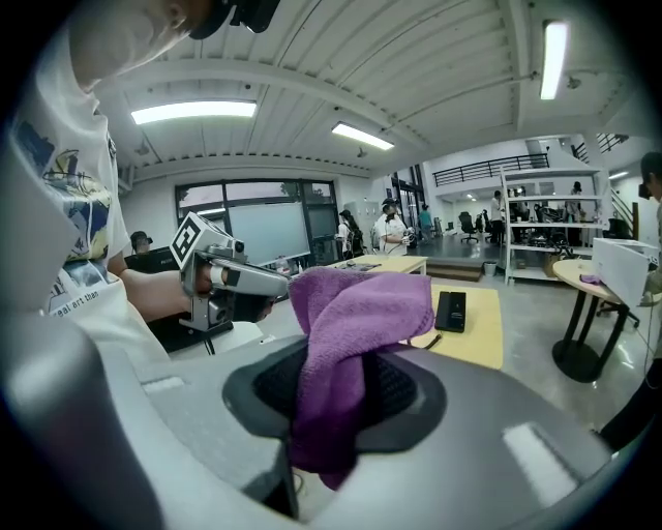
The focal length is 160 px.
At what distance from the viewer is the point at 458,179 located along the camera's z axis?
5.962 meters

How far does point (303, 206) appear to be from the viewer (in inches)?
137.44

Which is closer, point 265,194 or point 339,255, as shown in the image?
point 265,194

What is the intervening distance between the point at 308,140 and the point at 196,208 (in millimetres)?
2419

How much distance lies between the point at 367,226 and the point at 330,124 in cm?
227.4

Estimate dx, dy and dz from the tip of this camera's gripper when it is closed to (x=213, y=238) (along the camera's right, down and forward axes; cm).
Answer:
(-16.2, -8.6, 7.9)

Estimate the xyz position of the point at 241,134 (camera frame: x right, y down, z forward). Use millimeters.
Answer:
(-1383, -1889, 1730)

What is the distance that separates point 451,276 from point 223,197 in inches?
185.16

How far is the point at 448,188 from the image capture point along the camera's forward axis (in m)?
6.406

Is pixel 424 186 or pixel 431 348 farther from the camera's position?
pixel 424 186

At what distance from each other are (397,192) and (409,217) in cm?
118.3

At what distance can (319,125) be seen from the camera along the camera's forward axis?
6.444 feet

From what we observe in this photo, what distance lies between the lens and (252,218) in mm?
2912

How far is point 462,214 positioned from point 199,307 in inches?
272.83

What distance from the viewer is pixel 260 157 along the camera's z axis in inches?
98.24

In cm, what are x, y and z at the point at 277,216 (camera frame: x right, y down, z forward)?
(-124.4, -97.8, 321.2)

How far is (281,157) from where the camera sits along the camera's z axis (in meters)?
2.730

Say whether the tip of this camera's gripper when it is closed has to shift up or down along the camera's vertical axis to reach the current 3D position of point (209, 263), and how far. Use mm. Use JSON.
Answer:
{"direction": "up", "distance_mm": 51}

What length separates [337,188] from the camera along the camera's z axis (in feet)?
12.464

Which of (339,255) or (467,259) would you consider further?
(339,255)

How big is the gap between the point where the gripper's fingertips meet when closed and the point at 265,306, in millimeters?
127

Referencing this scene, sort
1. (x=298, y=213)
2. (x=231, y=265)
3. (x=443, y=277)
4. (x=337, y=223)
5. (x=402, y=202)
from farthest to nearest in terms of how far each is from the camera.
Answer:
(x=402, y=202), (x=337, y=223), (x=298, y=213), (x=443, y=277), (x=231, y=265)

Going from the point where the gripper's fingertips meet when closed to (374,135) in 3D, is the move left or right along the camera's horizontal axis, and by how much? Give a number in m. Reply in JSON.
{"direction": "right", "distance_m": 0.583}

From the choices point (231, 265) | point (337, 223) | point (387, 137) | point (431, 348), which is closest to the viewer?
point (231, 265)

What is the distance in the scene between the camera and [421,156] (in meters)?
2.990

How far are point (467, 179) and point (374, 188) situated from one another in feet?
17.872

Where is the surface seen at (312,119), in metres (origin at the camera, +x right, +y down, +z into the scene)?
(-0.324, -2.055, 1.795)
